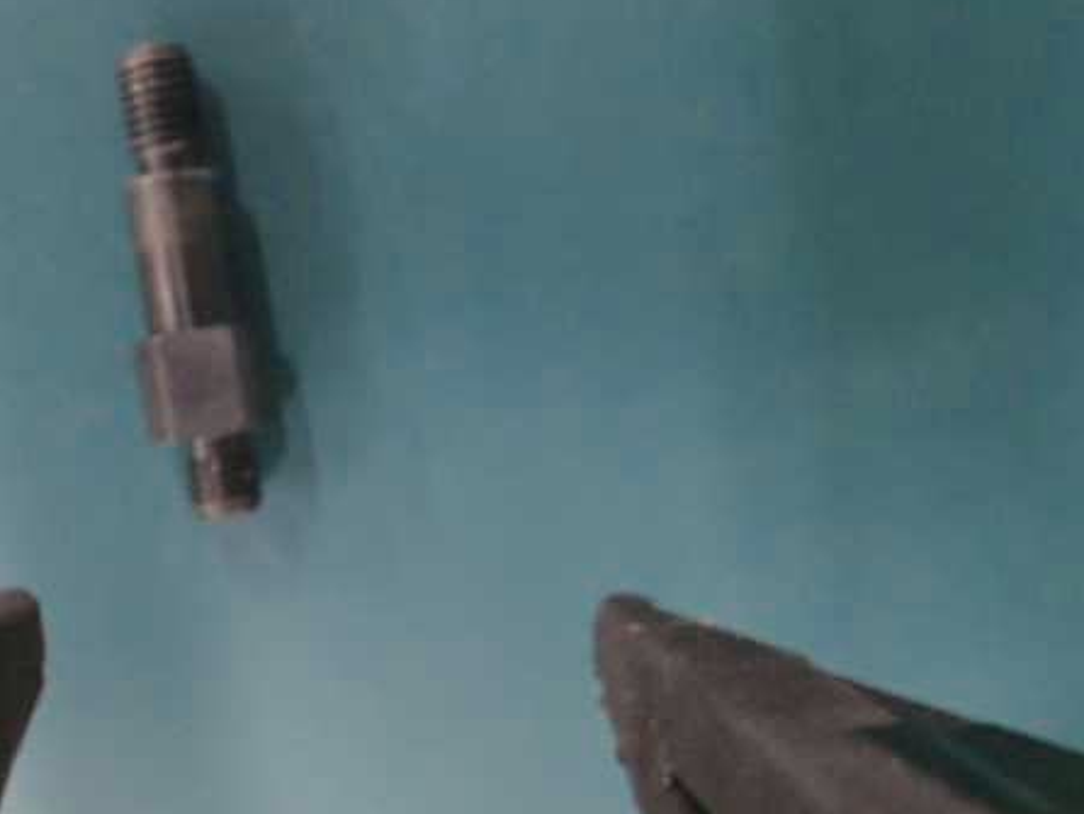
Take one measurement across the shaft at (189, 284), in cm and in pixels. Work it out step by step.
Real size ≈ 6.6 cm
Edges: (167, 44), (212, 518)
Apparent size = √((212 - 167)² + (518 - 44)²) = 476 px
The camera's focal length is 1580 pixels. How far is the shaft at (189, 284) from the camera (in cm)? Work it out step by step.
Distance from the camera = focal length × real size / apparent size = 1580 × 6.6 / 476 = 21.9 cm
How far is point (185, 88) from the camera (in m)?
0.221
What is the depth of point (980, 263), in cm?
23.3
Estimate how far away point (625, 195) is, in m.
0.231
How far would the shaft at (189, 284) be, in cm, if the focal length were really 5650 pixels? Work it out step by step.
Distance from the camera = focal length × real size / apparent size = 5650 × 6.6 / 476 = 78.3 cm
